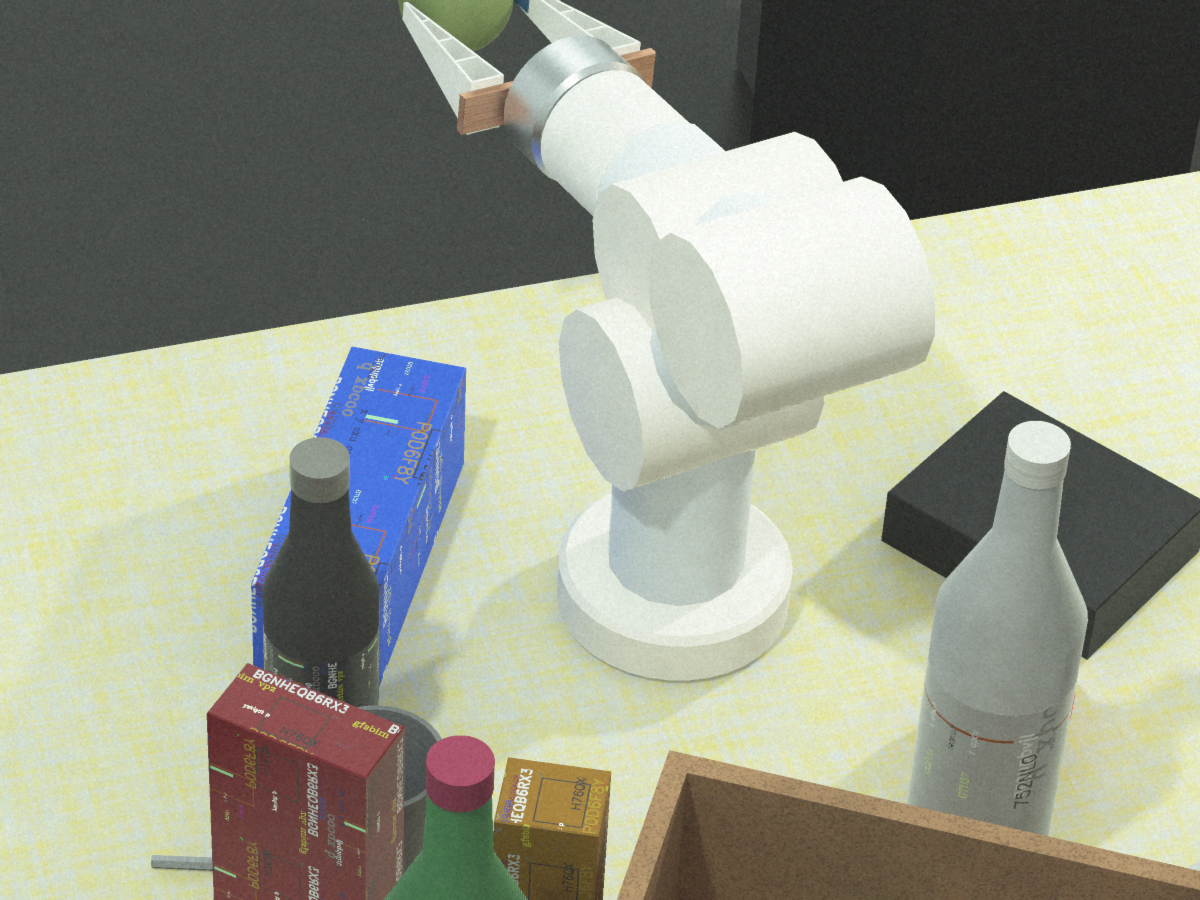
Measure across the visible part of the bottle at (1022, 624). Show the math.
Physical size ≈ 7.4 cm
Opposite edges: (935, 609), (1084, 635)
Size in the image = √((1084 − 935)² + (635 − 609)²) = 151 px
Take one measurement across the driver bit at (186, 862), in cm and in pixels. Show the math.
Physical size ≈ 3.1 cm
Opposite edges: (151, 861), (211, 864)
Size in the image = √((211 − 151)² + (864 − 861)²) = 60 px
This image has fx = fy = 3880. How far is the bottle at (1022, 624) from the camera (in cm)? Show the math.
Distance = focal length × physical size ÷ size in the image = 3880 × 7.4 ÷ 151 = 190.1 cm
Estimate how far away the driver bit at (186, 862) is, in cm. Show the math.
Distance = focal length × physical size ÷ size in the image = 3880 × 3.1 ÷ 60 = 200.5 cm
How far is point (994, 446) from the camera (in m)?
2.241
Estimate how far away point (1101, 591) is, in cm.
215.8
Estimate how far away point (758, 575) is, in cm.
216.3
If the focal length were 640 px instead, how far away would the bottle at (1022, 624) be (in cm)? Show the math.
Distance = focal length × physical size ÷ size in the image = 640 × 7.4 ÷ 151 = 31.4 cm
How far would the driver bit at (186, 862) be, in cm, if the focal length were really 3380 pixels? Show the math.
Distance = focal length × physical size ÷ size in the image = 3380 × 3.1 ÷ 60 = 174.6 cm
